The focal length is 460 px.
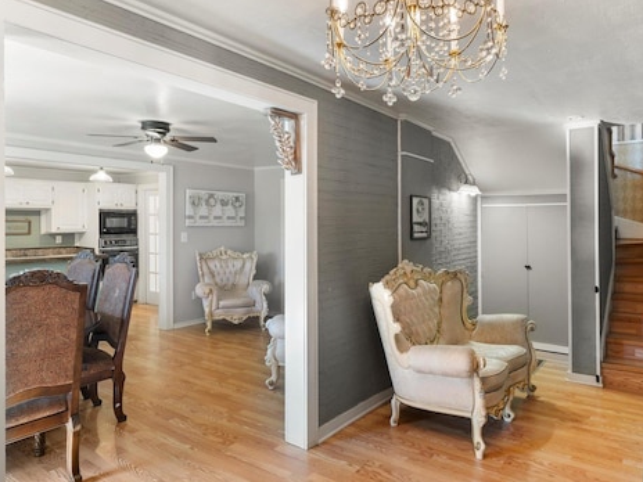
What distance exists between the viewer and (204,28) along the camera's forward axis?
2.22 m

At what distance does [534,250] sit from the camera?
5.63m

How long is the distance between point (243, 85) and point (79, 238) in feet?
22.3

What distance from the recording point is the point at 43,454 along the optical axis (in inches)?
119

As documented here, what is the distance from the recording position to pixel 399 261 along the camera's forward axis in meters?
3.86

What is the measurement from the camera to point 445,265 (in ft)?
16.1

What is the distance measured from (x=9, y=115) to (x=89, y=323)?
1970mm

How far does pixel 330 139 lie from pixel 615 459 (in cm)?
263

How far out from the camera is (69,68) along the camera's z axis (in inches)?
113

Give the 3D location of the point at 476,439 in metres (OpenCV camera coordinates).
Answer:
(0.93, 1.19, 2.73)

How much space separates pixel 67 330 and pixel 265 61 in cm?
182

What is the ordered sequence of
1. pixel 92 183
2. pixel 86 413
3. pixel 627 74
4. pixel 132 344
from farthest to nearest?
pixel 92 183 > pixel 132 344 > pixel 86 413 > pixel 627 74

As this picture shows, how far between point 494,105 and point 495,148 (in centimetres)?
145

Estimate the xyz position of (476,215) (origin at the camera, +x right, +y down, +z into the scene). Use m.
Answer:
(2.03, -0.34, 5.85)

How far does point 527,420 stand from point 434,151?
2.53 meters

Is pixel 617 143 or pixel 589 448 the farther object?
pixel 617 143

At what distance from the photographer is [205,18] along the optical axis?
2123 millimetres

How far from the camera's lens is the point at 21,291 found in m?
2.40

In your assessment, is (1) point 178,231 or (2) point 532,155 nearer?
(2) point 532,155

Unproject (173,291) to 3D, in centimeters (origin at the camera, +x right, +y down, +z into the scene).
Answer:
(-197, 67, 641)

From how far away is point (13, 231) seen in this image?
7318 millimetres

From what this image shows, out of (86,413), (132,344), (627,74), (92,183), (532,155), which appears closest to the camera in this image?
(627,74)

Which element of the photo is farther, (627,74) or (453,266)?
(453,266)
